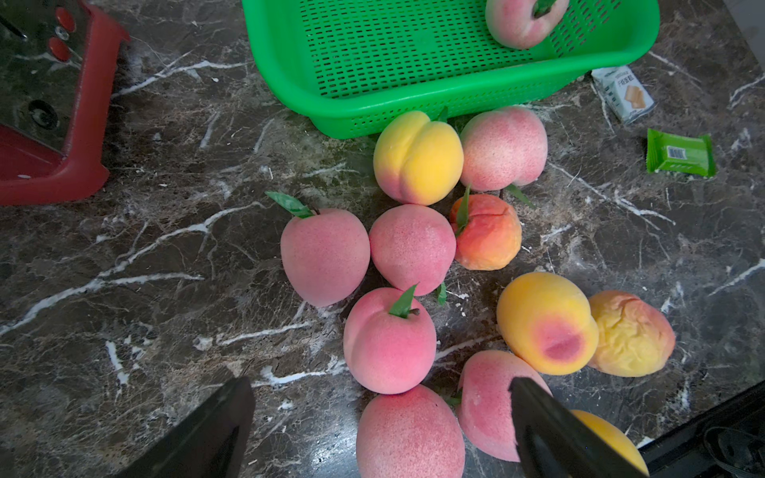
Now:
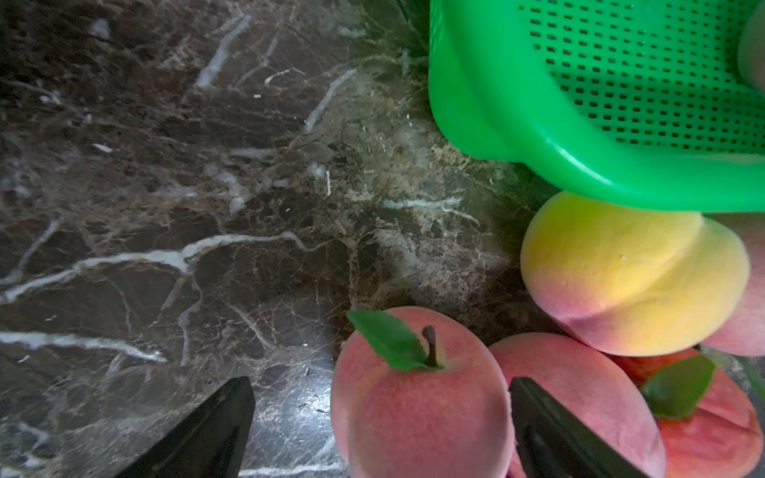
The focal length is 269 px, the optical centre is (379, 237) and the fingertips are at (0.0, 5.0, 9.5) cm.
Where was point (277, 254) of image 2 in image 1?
[251, 213]
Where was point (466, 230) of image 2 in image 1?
[353, 177]
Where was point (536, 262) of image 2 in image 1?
[375, 172]
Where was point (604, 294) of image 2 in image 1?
[393, 168]
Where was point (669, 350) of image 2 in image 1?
[447, 188]
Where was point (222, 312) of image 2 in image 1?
[228, 248]
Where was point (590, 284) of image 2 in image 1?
[388, 166]
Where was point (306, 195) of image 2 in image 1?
[260, 182]
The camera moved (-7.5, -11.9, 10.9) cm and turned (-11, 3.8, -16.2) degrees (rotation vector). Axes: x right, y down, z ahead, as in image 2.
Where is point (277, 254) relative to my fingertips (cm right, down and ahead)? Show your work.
Same point in image 1: (251, 213)
Lens distortion: small
Without the rotation = (251, 213) rotated by (11, -3.8, 16.2) degrees = (242, 117)
Disparity in y = 117 - 254 = -137 px
Pixels from centre = 117 - 237 = -120 px
Depth = (focal length × move down - pixels from centre × move ahead) / disparity = (269 × (-11.9) - (-120) × 10.9) / (-137) = (-3201.1 - (-1308)) / (-137) = -1893.1 / (-137) = 13.8 cm
Right of the camera = (x - centre x) × depth / focal length = (277 - 379) × 13.8 / 269 = -5.2 cm
Down from the camera = (y - centre y) × depth / focal length = (254 - 237) × 13.8 / 269 = 0.9 cm
Offset = (right, down, depth) - fingertips = (-5.2, 0.9, 13.8) - (0.0, 5.0, 9.5) = (-5.2, -4.1, 4.3) cm
If I closed now, would that point be between the fingertips? no
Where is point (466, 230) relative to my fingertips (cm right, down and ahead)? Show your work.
Same point in image 1: (353, 177)
Lens distortion: small
Without the rotation = (353, 177) rotated by (11, -3.8, 16.2) degrees = (359, 112)
Disparity in y = 112 - 230 = -118 px
Pixels from centre = 112 - 237 = -125 px
Depth = (focal length × move down - pixels from centre × move ahead) / disparity = (269 × (-11.9) - (-125) × 10.9) / (-118) = (-3201.1 - (-1362.5)) / (-118) = -1838.6 / (-118) = 15.6 cm
Right of the camera = (x - centre x) × depth / focal length = (466 - 379) × 15.6 / 269 = 5.0 cm
Down from the camera = (y - centre y) × depth / focal length = (230 - 237) × 15.6 / 269 = -0.4 cm
Offset = (right, down, depth) - fingertips = (5.0, -0.4, 15.6) - (0.0, 5.0, 9.5) = (5.0, -5.4, 6.1) cm
If I closed now, would that point be between the fingertips? no
